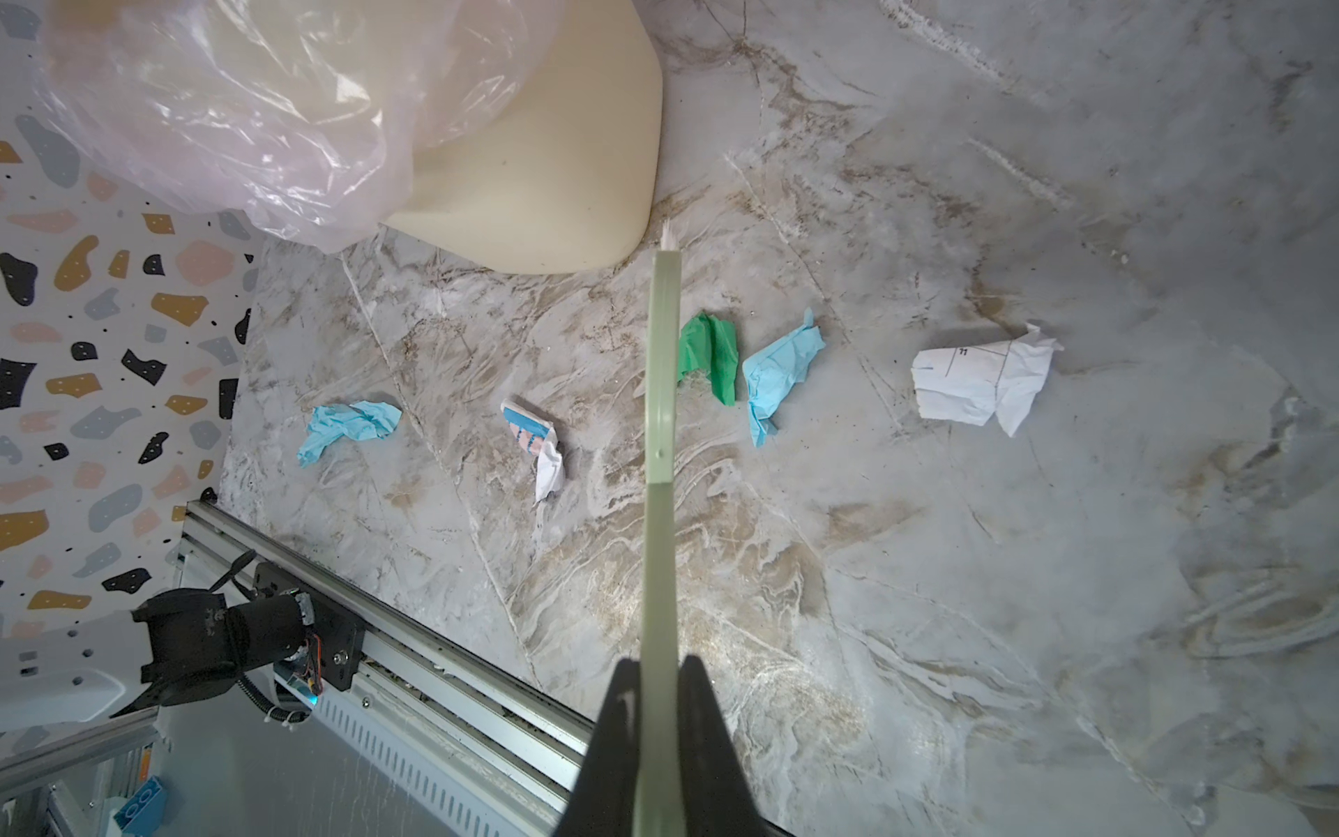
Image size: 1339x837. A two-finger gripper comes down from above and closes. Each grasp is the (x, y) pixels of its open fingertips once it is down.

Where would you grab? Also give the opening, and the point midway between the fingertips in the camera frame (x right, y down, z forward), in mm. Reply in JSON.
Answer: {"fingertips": [[966, 332], [1009, 454]], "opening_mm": 69, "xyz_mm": [188, -13, 270]}

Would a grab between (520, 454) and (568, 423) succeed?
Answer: Yes

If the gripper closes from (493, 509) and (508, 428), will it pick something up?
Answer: No

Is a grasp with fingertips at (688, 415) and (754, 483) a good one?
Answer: No

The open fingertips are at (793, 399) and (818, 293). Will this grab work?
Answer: No

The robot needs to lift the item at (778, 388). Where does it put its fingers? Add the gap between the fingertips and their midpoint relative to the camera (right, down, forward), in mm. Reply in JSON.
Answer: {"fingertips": [[741, 352], [811, 397]], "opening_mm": 57, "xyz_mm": [80, -27, 322]}

